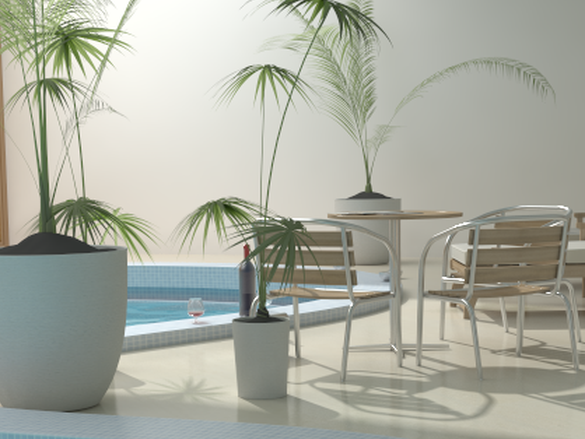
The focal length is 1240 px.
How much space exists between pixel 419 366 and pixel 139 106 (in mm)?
8849

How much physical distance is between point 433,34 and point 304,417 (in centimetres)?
870

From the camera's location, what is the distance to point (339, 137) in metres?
13.4

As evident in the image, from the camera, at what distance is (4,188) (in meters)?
14.9

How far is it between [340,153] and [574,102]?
2.51 metres

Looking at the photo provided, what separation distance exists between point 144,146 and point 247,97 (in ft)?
4.52

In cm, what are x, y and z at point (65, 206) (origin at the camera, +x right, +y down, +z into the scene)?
(-103, -6, 566)

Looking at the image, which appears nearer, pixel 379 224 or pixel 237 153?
pixel 379 224

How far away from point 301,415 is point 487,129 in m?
8.37

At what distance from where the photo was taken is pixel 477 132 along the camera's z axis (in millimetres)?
12806

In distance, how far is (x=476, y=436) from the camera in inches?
172

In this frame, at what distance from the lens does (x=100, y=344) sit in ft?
16.1

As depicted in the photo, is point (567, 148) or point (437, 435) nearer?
point (437, 435)

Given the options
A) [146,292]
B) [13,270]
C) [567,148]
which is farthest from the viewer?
[567,148]

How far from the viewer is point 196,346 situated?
6.76 metres

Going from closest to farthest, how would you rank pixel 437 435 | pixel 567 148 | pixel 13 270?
pixel 437 435 < pixel 13 270 < pixel 567 148

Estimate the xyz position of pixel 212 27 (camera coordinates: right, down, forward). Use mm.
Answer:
(-887, -2111, 13851)

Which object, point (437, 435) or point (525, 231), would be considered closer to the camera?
point (437, 435)

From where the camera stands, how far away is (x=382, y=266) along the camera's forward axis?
1198cm

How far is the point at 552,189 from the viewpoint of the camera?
41.2 feet

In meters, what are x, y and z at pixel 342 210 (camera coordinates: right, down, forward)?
(0.48, -0.08, 12.13)

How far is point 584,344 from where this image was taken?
260 inches

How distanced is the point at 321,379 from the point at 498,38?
7756mm
